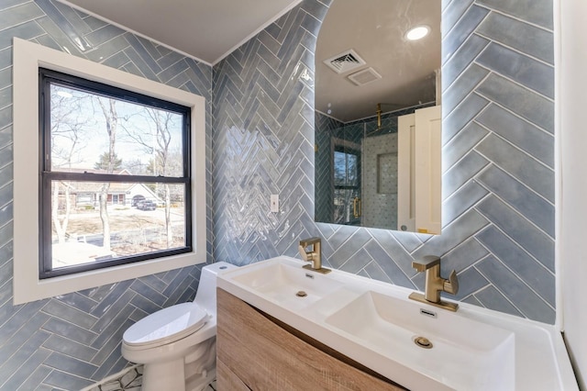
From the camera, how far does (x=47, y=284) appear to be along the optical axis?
1.34 m

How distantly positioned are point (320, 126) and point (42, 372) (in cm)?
207

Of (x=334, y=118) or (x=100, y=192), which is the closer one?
(x=334, y=118)

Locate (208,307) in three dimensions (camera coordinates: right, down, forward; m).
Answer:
(-0.61, 0.80, 1.69)

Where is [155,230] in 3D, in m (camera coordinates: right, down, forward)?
(-1.08, 0.28, 1.86)

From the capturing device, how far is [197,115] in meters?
1.99

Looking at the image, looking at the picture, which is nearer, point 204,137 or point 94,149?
point 94,149

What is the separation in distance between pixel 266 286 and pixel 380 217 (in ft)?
2.19

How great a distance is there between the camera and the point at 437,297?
0.84m

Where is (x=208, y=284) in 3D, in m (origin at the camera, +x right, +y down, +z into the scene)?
(-0.62, 0.65, 1.73)

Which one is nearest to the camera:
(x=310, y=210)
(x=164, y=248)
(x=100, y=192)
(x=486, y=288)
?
(x=486, y=288)

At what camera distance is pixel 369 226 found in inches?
43.7

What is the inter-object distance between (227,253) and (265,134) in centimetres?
100

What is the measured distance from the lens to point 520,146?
2.48 feet

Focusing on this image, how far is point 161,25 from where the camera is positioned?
1.59m

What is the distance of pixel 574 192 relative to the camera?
560 millimetres

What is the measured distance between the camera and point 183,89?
1.92 metres

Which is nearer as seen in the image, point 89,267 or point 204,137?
point 89,267

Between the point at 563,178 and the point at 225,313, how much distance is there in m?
1.27

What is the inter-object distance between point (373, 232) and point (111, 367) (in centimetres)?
188

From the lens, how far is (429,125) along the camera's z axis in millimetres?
943

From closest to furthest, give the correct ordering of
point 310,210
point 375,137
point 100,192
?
point 375,137 → point 310,210 → point 100,192

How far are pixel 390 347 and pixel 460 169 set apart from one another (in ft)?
2.18
